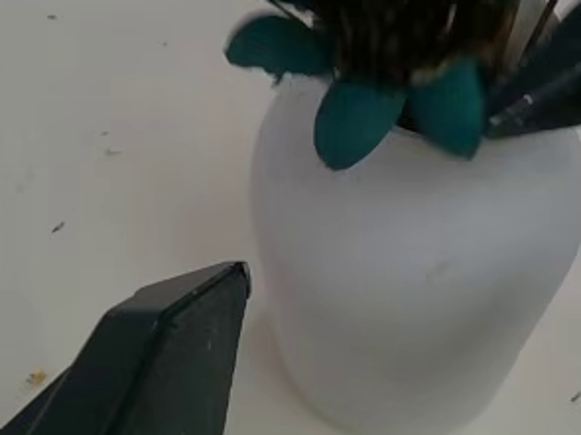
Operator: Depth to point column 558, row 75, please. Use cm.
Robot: Point column 558, row 75 sits about 9.2 cm away.
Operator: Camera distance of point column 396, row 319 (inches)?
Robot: About 5.8 in from the camera.
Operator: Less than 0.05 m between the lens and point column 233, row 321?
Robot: No.
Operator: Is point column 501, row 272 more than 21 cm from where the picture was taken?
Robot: No.
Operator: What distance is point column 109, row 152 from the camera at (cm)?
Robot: Approximately 30.6 cm.
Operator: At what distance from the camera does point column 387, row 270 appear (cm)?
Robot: Looks like 14.0 cm.
